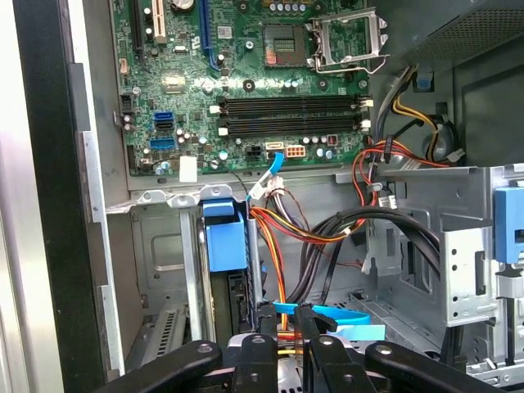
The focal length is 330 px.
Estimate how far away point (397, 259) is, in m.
0.311
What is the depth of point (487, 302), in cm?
20.8
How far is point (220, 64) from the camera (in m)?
0.314
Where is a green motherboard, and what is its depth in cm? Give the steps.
Position in the image: (221, 89)
Edges: (119, 88), (367, 88)
Apparent span = 367 − 119 = 248 px
Physical span ≈ 24.7 cm
Distance from the camera = focal length × physical span / apparent span = 330 × 24.7 / 248 = 32.9 cm
